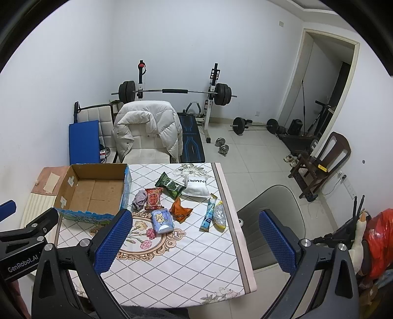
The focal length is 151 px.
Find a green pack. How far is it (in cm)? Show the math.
Location: (169, 187)
Opposite edges: (158, 178), (180, 193)
Size in pixels = √((180 − 158)² + (193 − 178)²) = 27 px
Actual size ≈ 12.5 cm
Depth = focal length × actual size ÷ size in pixels = 151 × 12.5 ÷ 27 = 69.9 cm
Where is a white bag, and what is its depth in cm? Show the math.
Location: (196, 187)
Opposite edges: (195, 196), (197, 176)
Size in pixels = √((197 − 195)² + (196 − 176)²) = 20 px
Actual size ≈ 9.7 cm
Depth = focal length × actual size ÷ size in pixels = 151 × 9.7 ÷ 20 = 73.2 cm
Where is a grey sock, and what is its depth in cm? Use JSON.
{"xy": [139, 199], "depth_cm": 59.4}
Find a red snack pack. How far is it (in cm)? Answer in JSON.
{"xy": [153, 199], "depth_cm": 62.9}
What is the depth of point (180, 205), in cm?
60.5
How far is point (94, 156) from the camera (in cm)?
106.0
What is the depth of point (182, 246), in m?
0.530
